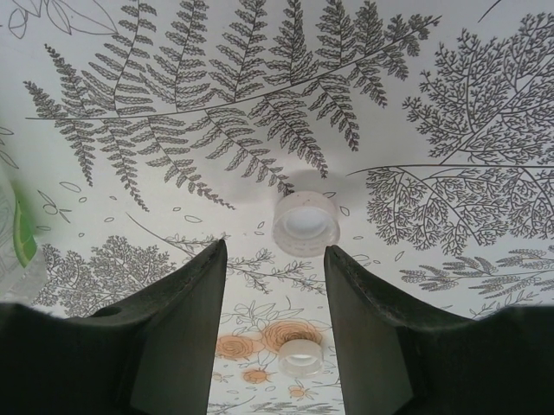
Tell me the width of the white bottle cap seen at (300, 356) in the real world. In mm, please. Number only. 29
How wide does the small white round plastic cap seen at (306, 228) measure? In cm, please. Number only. 3.0
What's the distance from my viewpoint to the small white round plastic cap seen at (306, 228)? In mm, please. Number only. 157
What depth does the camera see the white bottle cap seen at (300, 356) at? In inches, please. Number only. 8.7
